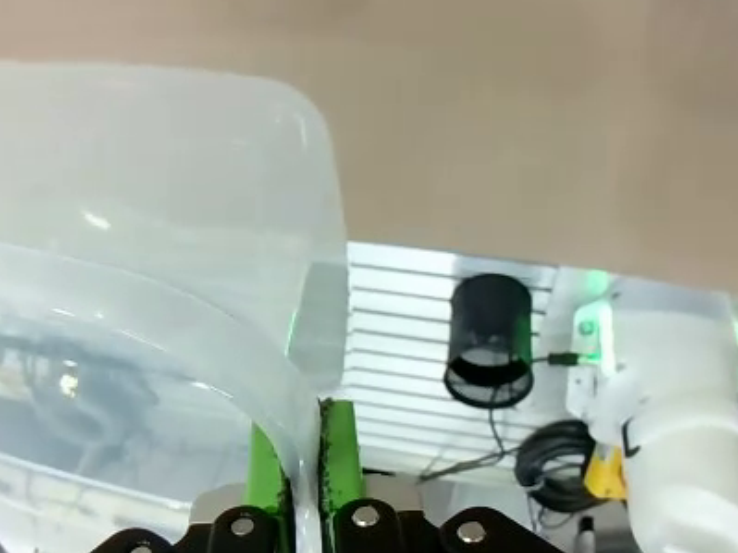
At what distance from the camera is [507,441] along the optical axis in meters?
0.790

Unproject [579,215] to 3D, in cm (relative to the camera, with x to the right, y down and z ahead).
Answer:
(13.1, -3.8, 40.3)

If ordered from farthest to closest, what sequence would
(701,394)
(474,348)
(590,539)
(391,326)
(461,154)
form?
(590,539) > (391,326) > (474,348) > (701,394) > (461,154)

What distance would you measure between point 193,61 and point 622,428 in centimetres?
42.1

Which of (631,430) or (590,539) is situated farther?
(590,539)

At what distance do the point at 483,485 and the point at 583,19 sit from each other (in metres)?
0.676

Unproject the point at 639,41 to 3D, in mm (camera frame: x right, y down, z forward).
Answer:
(146, -124, 325)

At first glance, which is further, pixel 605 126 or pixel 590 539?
pixel 590 539

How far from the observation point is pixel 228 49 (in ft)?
1.186

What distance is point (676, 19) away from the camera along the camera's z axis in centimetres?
31.2

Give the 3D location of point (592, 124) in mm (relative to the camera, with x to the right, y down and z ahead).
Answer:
(128, -85, 362)

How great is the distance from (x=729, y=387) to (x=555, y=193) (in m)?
0.250

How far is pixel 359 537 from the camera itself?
0.339 feet

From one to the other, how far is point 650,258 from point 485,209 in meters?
0.115

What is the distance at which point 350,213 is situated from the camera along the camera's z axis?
427 millimetres

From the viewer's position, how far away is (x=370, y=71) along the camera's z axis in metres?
0.361

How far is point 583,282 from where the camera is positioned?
1.990ft

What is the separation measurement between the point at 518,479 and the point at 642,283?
0.358 metres

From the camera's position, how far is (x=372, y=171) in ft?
1.325

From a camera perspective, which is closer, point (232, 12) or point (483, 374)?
point (232, 12)

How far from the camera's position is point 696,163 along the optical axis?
365 millimetres

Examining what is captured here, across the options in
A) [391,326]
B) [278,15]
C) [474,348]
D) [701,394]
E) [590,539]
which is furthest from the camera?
[590,539]

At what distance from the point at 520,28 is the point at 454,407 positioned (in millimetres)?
516
